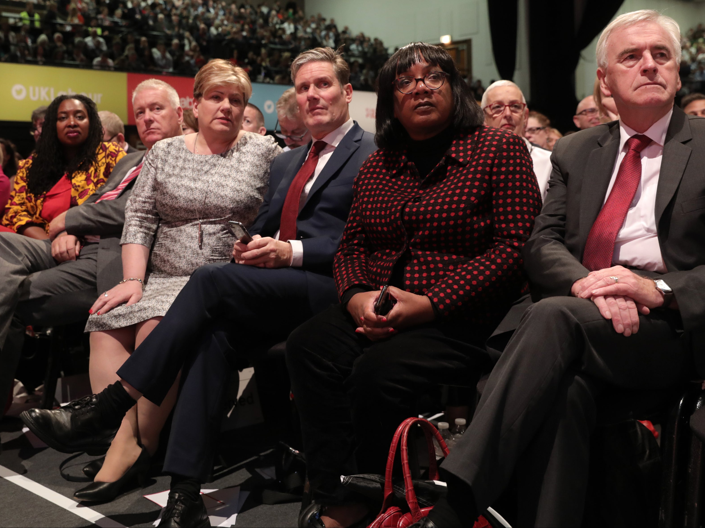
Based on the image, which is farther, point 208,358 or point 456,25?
point 456,25

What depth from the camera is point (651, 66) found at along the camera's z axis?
1819mm

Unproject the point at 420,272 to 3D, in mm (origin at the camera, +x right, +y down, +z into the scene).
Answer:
(202, 26, 1994)

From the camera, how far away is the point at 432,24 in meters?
17.8

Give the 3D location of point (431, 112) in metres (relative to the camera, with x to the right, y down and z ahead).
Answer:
(0.24, -0.46, 2.08)

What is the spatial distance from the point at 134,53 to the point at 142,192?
8763mm

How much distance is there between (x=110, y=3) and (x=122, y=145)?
29.8ft

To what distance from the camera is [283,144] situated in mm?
4201

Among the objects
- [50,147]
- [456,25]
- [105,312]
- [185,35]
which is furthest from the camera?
[456,25]

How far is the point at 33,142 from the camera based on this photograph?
9.62 metres

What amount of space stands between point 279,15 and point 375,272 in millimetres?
16851

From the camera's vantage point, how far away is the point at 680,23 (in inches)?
654

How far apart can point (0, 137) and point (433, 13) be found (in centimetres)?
1230

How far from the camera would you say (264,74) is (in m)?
12.2

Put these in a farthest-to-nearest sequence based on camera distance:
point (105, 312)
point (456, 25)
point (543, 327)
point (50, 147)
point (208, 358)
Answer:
point (456, 25) → point (50, 147) → point (105, 312) → point (208, 358) → point (543, 327)

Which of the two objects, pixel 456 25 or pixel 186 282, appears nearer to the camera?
pixel 186 282

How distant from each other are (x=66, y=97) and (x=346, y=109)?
1.63 metres

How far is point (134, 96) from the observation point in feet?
11.7

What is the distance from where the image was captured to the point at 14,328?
281cm

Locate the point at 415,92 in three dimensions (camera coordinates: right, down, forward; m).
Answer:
(0.19, -0.53, 2.07)

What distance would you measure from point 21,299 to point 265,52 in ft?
34.5

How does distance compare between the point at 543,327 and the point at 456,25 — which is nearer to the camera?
the point at 543,327

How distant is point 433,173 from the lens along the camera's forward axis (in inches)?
81.3
